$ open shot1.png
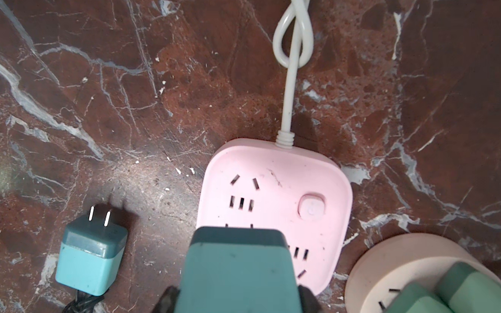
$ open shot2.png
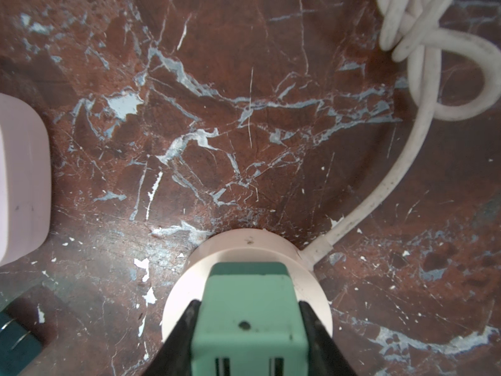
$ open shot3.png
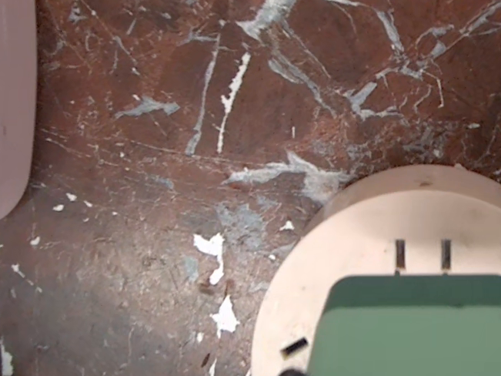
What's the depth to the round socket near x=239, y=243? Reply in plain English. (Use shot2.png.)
I'd estimate 12.1 cm.

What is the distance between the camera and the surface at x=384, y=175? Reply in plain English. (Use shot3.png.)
The depth is 16.1 cm.

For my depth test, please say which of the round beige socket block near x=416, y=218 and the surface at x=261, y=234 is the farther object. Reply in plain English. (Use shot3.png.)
The surface at x=261, y=234 lies farther out.

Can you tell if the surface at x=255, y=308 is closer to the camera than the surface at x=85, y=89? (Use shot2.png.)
Yes.

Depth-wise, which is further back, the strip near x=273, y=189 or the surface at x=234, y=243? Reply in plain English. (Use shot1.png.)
The strip near x=273, y=189, it's more distant.

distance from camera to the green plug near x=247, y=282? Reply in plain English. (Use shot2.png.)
It's 9.4 cm away.

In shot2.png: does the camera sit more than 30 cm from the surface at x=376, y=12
No.

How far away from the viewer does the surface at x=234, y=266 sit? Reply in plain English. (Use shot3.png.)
19.5 cm from the camera.

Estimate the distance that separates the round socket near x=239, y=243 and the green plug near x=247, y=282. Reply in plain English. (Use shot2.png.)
The distance is about 3.0 cm.

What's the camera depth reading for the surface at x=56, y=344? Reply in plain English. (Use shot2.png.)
Roughly 15.6 cm from the viewpoint.

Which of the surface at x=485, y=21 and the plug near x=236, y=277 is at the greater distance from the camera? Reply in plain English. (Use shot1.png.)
Looks like the surface at x=485, y=21.

